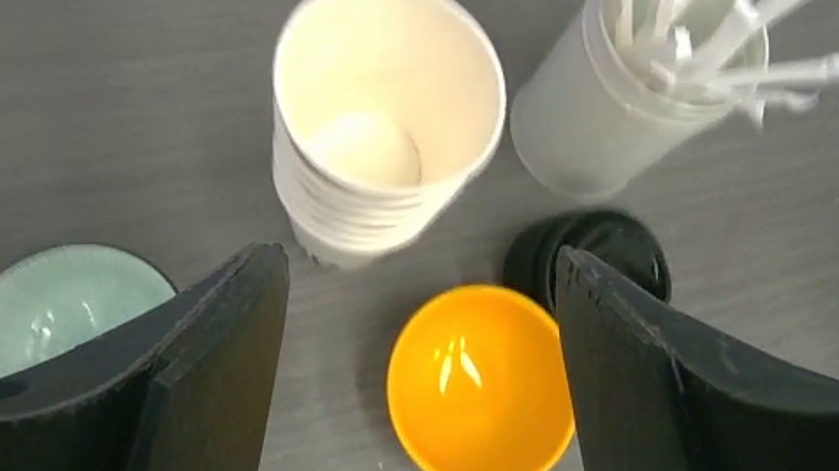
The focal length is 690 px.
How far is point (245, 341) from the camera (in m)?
0.117
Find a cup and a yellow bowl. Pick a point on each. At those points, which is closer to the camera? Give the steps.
Cup: pixel (387, 74), depth: about 31.7 cm
Yellow bowl: pixel (477, 394), depth: about 41.7 cm
Compare the depths: 31.7 < 41.7
Closer to the camera: cup
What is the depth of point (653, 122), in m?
0.379
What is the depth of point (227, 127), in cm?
46.2
